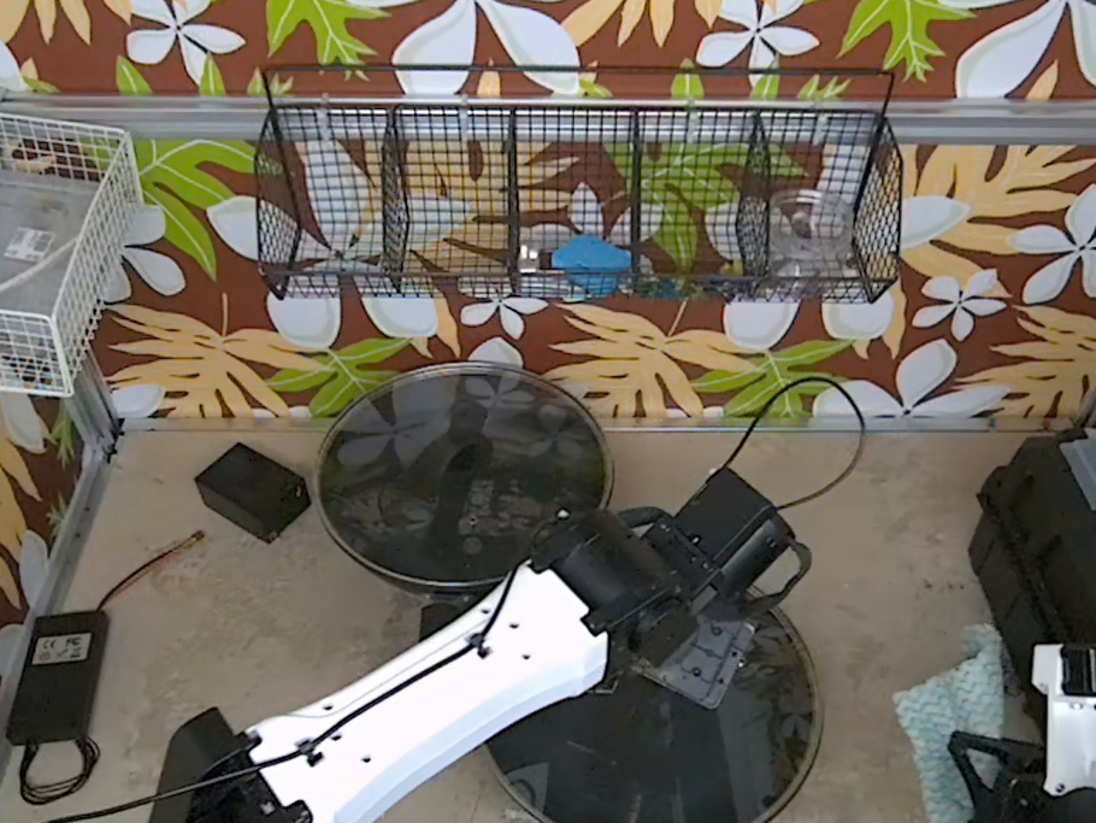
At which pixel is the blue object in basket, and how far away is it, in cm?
(591, 263), 96.0 cm
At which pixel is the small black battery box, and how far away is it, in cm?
(261, 497), 110.9 cm
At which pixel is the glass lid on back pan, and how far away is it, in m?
(435, 474), 0.954 m
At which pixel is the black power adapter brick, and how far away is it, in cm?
(57, 688), 98.9 cm
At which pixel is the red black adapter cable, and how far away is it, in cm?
(34, 796), 92.7 cm
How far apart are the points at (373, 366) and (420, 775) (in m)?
0.776
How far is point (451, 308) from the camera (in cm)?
115.0
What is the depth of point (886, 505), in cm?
116.1
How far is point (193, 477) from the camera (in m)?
1.134
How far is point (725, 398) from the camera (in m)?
1.251
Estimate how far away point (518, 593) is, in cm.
54.2
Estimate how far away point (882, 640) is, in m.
1.051
